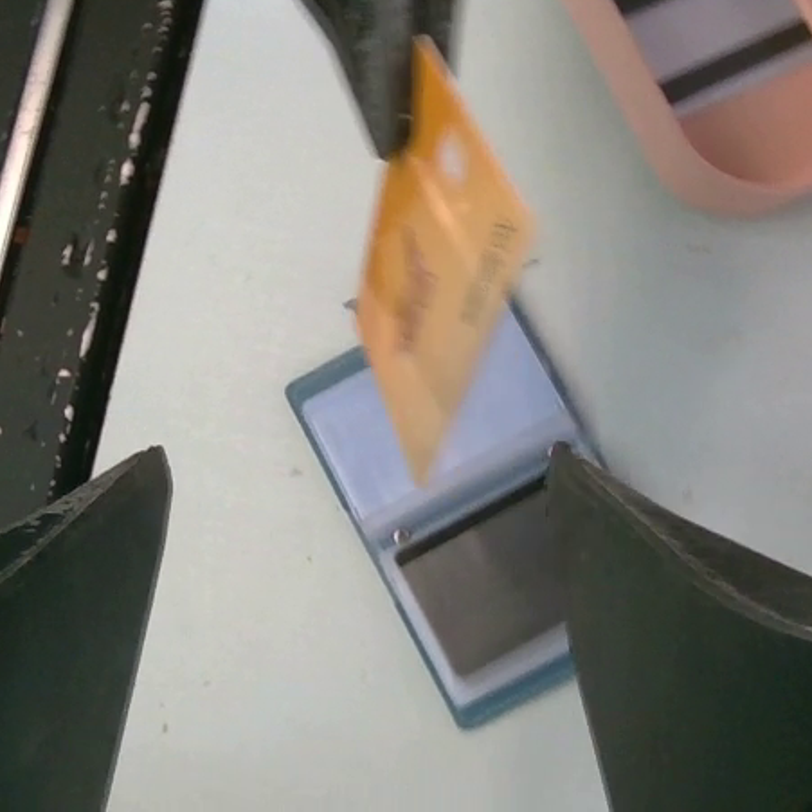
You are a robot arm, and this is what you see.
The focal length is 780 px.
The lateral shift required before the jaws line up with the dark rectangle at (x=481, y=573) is 2 inches to the right.
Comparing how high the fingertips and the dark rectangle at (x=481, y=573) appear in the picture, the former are higher.
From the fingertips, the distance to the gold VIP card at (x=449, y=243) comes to 2 inches.
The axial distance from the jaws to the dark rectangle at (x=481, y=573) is 2 inches.
